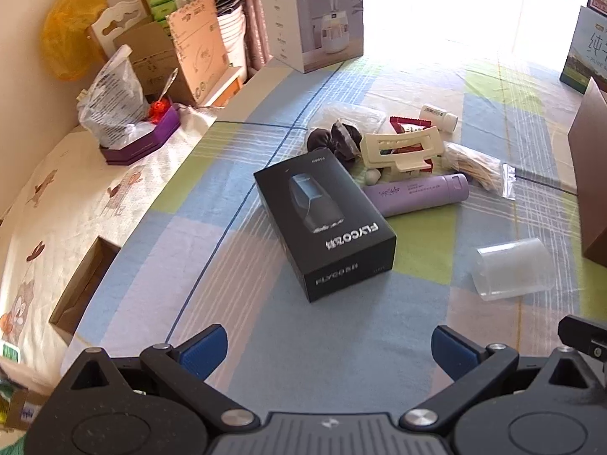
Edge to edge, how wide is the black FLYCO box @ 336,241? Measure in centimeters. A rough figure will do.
8 cm.
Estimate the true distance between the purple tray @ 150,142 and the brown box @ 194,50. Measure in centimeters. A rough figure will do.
43 cm.
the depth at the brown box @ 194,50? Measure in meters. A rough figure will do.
0.91 m.
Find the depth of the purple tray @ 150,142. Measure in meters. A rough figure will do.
0.81 m.
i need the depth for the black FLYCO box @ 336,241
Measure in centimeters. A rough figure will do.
23 cm.
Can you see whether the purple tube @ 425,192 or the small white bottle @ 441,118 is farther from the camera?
The small white bottle.
